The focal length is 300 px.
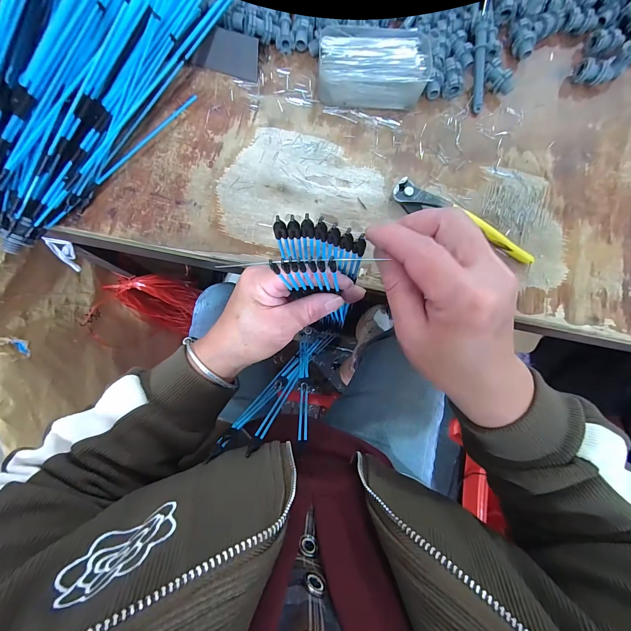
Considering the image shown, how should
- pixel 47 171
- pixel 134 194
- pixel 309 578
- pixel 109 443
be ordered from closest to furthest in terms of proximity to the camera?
1. pixel 309 578
2. pixel 109 443
3. pixel 47 171
4. pixel 134 194

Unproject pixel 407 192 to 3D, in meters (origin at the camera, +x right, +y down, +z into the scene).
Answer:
(0.100, -0.134, 0.326)

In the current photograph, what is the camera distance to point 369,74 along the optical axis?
328 millimetres

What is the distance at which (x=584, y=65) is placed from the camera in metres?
0.37

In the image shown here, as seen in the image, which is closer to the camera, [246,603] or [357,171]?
[246,603]

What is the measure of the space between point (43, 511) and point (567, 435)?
0.35 m

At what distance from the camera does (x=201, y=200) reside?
0.32 metres

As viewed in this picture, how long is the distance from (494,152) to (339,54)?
0.21 m

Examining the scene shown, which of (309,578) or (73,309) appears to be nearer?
(309,578)

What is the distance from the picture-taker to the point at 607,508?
0.626 feet

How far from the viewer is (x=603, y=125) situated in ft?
1.24

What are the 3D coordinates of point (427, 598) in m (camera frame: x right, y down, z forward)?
(0.049, 0.124, 0.131)

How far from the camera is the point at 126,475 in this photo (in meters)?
0.24

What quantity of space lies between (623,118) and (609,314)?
263 millimetres

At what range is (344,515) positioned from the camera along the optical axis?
0.611 feet

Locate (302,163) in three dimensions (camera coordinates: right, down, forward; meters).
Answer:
(-0.015, -0.171, 0.338)

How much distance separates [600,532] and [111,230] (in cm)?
47.0

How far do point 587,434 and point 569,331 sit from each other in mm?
190

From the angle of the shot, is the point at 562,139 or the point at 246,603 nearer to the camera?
the point at 246,603

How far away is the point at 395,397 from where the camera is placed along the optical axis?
43.0cm

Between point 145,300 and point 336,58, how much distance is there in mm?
532

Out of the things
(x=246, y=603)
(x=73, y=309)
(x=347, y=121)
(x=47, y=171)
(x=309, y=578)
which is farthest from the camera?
(x=73, y=309)

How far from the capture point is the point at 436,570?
0.443 feet
